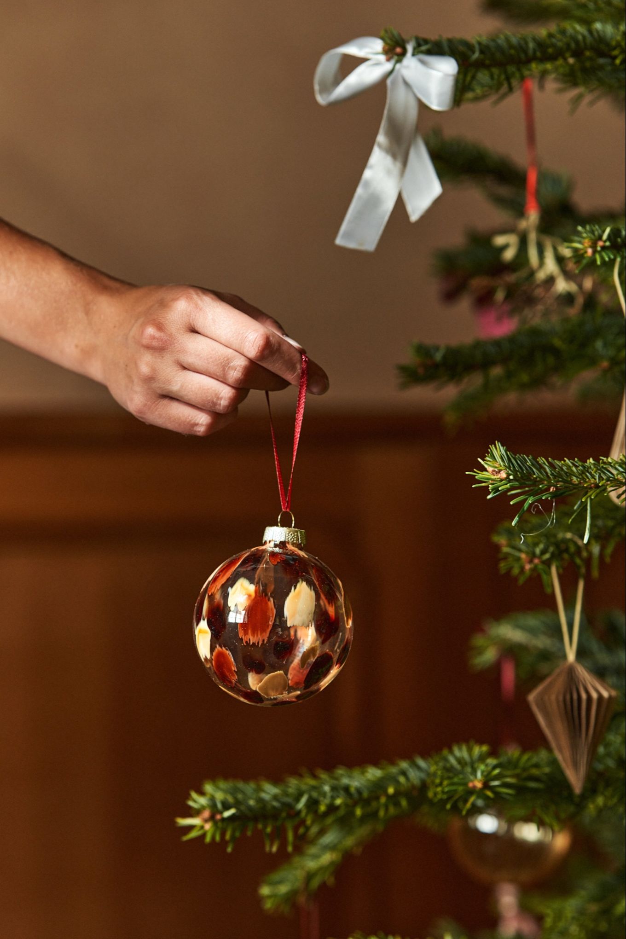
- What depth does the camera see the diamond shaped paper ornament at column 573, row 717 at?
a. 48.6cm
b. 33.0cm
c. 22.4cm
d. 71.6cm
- d
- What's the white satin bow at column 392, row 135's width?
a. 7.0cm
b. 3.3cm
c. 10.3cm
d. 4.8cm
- a
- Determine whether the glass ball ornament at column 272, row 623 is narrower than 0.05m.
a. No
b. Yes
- a
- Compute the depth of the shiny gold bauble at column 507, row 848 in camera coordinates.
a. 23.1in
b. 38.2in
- b
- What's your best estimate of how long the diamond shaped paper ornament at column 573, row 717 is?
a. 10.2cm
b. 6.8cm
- b
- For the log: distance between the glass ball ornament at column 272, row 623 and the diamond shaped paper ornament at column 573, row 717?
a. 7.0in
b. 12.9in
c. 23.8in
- a
